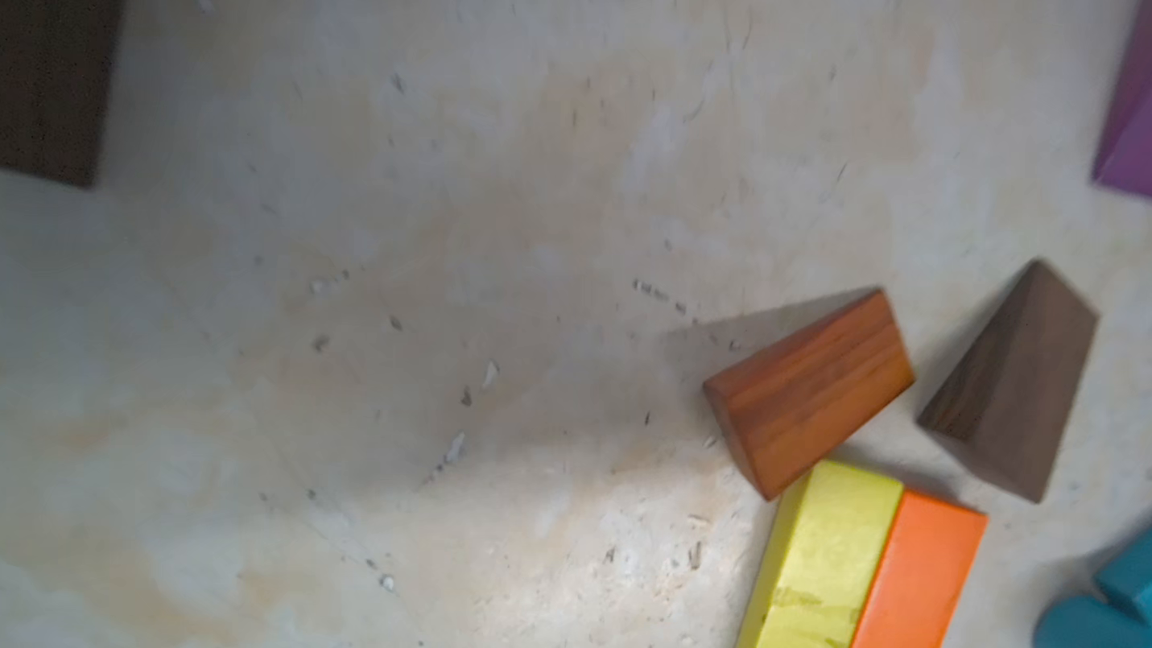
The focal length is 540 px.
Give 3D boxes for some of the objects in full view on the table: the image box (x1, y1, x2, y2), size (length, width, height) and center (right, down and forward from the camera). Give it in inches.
reddish-brown wooden block: [704, 289, 915, 499]; [2.2, 1.2, 0.9]; [2.5, 0.6, 5.5] in
dark brown wooden block: [919, 261, 1097, 502]; [2.3, 1.3, 0.8]; [5.0, 0.6, 5.5] in

